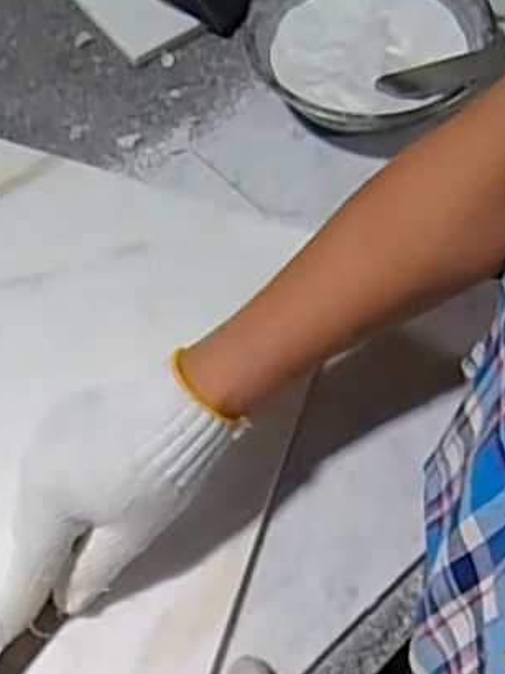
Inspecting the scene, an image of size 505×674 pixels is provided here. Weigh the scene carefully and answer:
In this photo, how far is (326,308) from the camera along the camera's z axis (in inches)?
17.21

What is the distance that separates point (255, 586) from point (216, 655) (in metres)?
0.039

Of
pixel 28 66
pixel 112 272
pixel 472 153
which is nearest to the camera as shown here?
pixel 472 153

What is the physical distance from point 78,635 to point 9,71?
434 mm

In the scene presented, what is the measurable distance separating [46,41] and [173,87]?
0.384 feet

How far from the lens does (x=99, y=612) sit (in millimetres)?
480

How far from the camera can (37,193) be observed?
23.87 inches

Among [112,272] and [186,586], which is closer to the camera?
[186,586]

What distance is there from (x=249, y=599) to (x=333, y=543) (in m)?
0.053

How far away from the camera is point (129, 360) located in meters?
0.543

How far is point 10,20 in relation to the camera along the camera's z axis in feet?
2.442

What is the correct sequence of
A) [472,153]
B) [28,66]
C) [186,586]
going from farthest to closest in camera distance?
1. [28,66]
2. [186,586]
3. [472,153]

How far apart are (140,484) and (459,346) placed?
231 mm

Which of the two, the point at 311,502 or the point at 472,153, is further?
the point at 311,502

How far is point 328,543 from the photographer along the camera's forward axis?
503mm

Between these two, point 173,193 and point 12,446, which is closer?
point 12,446

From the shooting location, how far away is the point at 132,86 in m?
0.697

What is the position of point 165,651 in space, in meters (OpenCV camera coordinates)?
(-0.043, 0.156, 0.474)

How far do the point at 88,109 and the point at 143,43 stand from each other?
0.071 meters

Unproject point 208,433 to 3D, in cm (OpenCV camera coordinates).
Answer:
(-2.0, 4.4, 43.8)

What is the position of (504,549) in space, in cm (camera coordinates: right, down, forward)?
(7.5, 6.3, 27.6)

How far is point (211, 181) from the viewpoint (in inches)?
24.99

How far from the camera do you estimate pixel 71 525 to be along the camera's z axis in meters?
0.439
